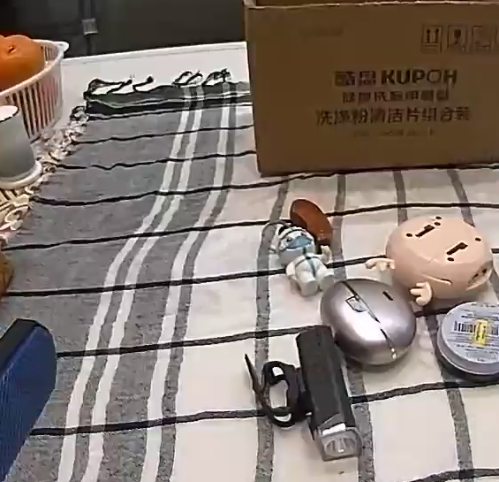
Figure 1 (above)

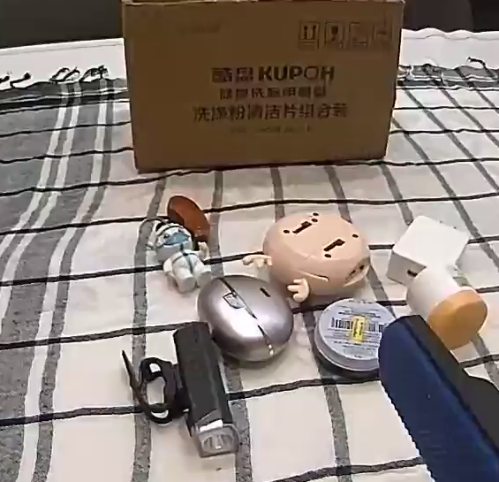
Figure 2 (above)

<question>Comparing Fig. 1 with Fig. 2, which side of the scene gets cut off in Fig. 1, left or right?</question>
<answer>right</answer>
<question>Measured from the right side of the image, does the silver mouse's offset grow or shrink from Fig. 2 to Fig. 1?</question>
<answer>shrink</answer>
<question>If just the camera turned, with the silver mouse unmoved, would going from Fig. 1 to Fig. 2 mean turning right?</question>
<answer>yes</answer>
